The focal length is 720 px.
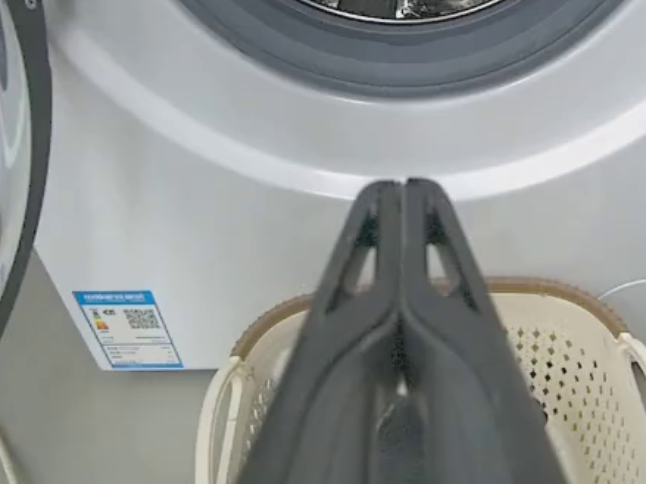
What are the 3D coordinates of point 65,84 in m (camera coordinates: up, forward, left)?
(0.104, 0.487, 0.168)

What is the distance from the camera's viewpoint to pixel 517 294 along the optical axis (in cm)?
55.7

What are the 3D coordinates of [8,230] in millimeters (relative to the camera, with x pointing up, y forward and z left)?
(6, 318, 129)

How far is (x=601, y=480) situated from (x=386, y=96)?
330 mm

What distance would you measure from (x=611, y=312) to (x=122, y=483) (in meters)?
0.433

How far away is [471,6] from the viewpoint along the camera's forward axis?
0.457 meters

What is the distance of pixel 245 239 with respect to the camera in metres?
0.567

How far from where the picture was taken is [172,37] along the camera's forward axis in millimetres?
474

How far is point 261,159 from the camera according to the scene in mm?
526

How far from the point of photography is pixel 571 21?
0.423m

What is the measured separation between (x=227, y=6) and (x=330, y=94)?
8.9 cm

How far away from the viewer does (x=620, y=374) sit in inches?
20.11

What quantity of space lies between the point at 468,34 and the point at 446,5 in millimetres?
29

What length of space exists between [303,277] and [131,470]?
0.238 metres

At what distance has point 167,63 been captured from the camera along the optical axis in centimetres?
48.8

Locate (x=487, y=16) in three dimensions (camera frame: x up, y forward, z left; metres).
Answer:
(0.147, 0.452, -0.107)

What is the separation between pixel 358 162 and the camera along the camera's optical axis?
52.2 cm
